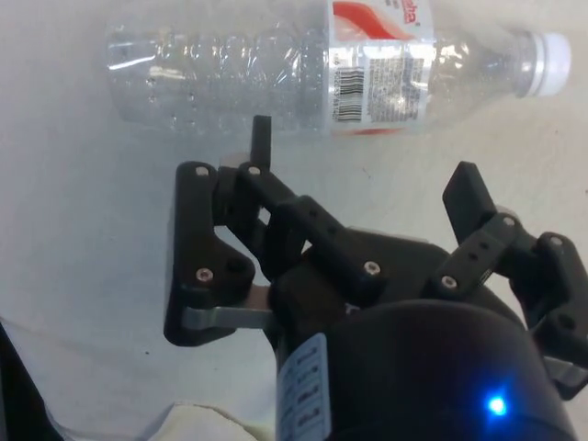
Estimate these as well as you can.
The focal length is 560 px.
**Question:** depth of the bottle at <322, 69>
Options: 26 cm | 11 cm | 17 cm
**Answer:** 26 cm

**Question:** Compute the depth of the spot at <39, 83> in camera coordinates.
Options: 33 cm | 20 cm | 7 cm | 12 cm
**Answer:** 33 cm

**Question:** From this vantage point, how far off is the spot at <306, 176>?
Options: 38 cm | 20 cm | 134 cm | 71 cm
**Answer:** 38 cm

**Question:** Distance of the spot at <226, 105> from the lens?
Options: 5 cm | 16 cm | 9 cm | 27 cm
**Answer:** 27 cm

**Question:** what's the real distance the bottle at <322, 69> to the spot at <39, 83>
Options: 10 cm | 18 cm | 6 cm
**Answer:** 18 cm

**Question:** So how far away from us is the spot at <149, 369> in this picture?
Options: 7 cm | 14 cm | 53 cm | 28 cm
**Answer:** 53 cm

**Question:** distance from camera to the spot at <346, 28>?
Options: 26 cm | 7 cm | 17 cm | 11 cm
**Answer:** 26 cm

